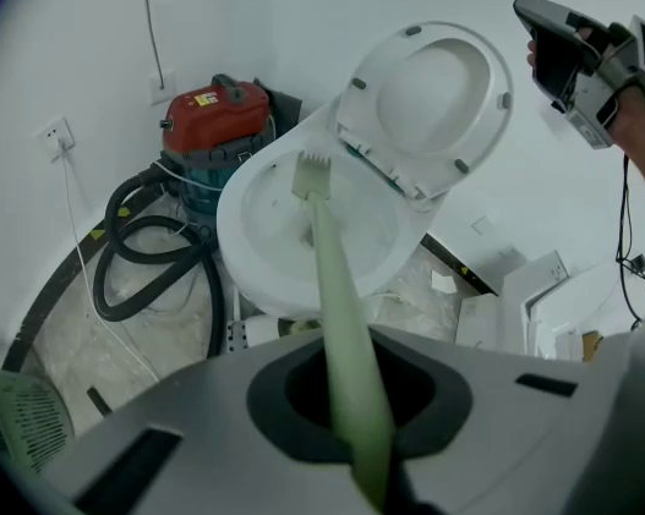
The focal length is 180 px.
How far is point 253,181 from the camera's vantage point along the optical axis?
1.078 ft

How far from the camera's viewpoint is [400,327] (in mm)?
767

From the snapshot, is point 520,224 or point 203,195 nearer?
point 203,195

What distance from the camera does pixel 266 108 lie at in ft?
1.351

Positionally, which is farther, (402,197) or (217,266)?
(217,266)

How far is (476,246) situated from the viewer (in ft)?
2.669

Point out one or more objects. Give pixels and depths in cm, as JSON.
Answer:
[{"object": "red vacuum", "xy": [214, 121], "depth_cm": 34.3}]

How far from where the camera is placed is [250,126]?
402 mm

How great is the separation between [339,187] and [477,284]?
115.2 centimetres

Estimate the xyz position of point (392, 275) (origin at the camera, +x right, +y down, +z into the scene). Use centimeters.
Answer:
(12.9, 3.6, 32.9)

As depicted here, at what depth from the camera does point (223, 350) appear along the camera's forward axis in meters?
0.526

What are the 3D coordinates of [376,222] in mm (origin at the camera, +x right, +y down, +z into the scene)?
(146, -96, 481)

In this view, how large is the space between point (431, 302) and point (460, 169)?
29.55 inches

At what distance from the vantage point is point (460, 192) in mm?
673

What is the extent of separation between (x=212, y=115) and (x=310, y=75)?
1.905ft

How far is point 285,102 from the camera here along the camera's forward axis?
0.485 meters

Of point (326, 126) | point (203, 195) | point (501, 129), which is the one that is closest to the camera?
point (501, 129)

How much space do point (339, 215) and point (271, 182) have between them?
0.734 ft
